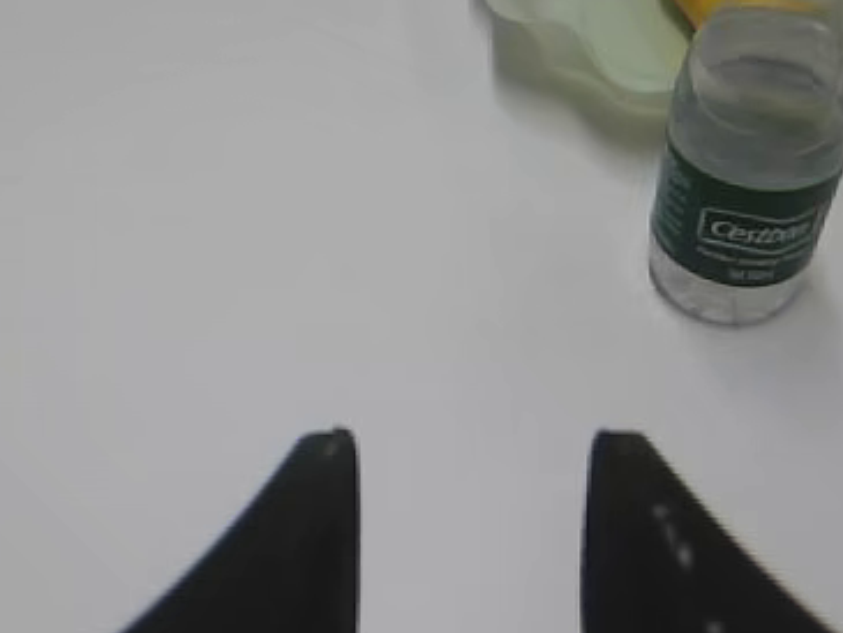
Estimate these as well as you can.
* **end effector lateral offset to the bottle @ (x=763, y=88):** 9.8cm to the right
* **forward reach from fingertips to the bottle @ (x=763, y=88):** 25.1cm
